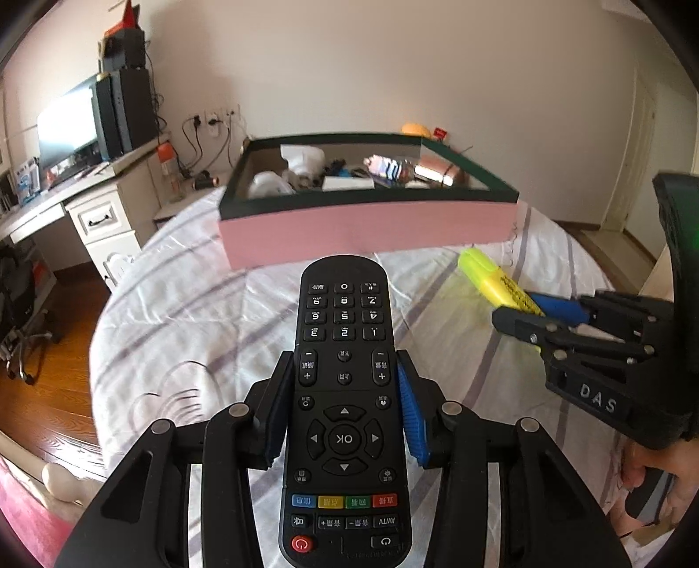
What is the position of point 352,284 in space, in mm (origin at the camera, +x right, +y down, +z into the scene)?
(1, 0, 128)

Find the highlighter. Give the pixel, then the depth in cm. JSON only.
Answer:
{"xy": [494, 280], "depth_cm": 16.2}

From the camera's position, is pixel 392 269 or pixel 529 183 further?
pixel 529 183

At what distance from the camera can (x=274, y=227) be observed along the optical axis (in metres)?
0.191

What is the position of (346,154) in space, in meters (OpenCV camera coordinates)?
(-0.004, -0.195, 0.375)

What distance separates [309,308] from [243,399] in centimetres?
6.2

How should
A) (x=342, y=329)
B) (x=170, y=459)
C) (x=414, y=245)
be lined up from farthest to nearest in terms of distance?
(x=414, y=245) > (x=342, y=329) > (x=170, y=459)

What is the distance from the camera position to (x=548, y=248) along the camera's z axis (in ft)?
0.813

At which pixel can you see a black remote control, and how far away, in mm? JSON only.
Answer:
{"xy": [344, 333], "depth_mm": 111}

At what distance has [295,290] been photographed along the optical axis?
0.618 ft

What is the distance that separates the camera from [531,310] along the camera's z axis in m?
0.147

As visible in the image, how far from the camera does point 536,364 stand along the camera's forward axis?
143 millimetres

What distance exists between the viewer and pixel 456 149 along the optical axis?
1.312 m

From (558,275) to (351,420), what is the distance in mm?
251

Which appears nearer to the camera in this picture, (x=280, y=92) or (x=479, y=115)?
(x=280, y=92)

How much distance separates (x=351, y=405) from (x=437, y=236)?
0.595ft

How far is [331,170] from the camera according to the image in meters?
0.305

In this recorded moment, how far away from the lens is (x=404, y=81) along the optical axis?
1024 mm

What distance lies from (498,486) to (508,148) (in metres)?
1.830
